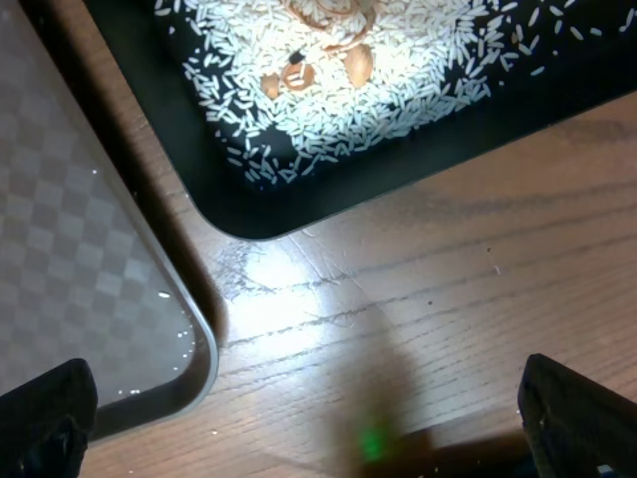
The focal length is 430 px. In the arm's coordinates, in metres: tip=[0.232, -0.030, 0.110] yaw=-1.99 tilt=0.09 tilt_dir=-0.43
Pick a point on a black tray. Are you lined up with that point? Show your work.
Black tray: pixel (601, 68)
Spot straight below the gripper: (299, 223)
Offset right in the image ~ 0.123 m
Offset up in the image ~ 0.073 m
Image right, in the arm's axes = (cos(yaw), sin(yaw)) = (cos(-1.99), sin(-1.99)) = (-0.407, -0.913)
Image up, in the arm's axes = (-sin(yaw), cos(yaw)) = (0.913, -0.407)
Move = offset right * image right + offset up * image up = 0.123 * (-0.407, -0.913) + 0.073 * (0.913, -0.407) = (0.017, -0.142) m
Target = tip + move = (0.232, -0.030) + (0.017, -0.142) = (0.249, -0.172) m
Distance to move = sqrt(0.017**2 + (-0.142)**2) = 0.143 m
Lined up (within 0.02 m)? 0.143 >= 0.02, so no
